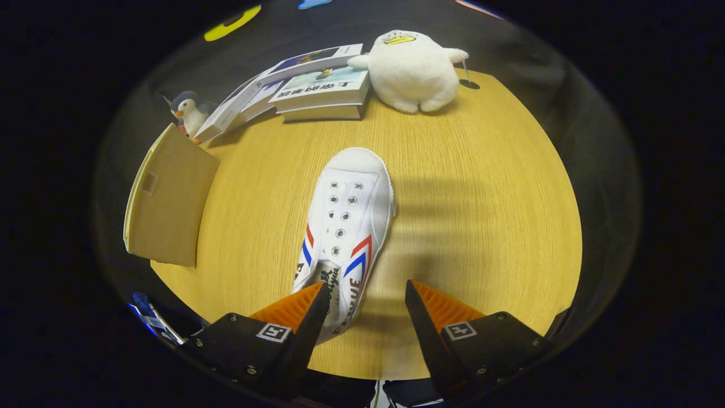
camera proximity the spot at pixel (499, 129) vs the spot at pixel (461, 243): the spot at pixel (461, 243)
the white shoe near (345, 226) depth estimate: 6.7 inches
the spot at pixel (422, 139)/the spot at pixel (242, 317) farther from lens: the spot at pixel (422, 139)
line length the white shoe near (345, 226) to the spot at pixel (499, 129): 13.0 inches
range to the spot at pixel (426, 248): 7.9 inches
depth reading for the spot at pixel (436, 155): 9.5 inches
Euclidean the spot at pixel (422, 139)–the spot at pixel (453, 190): 4.0 inches
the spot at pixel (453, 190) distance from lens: 8.7 inches
